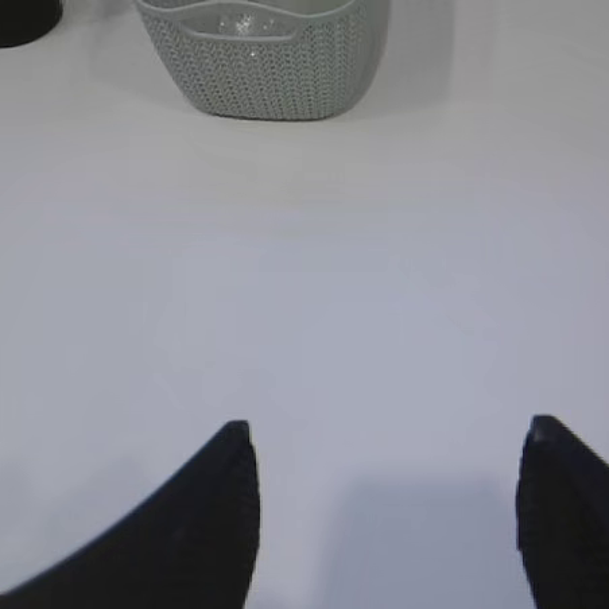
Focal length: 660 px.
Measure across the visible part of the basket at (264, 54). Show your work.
Real size ≈ 16.6 cm
Edge pixels: (161, 60), (379, 60)
Size in pixels = 379 - 161 = 218 px
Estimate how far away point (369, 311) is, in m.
0.39
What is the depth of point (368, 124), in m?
0.48
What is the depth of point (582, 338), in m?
0.38
